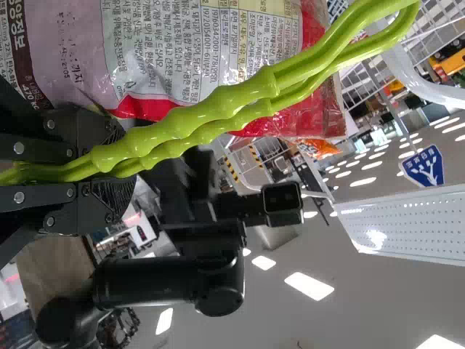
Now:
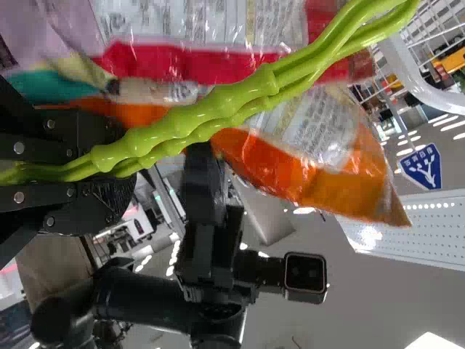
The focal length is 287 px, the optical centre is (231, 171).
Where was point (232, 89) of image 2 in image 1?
moved
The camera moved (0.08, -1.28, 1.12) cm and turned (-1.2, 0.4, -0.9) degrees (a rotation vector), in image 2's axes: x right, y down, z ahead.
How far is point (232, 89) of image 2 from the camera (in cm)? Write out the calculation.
Same point in image 1: it moved, so can't triangulate
Depth by eye: about 11.9 cm
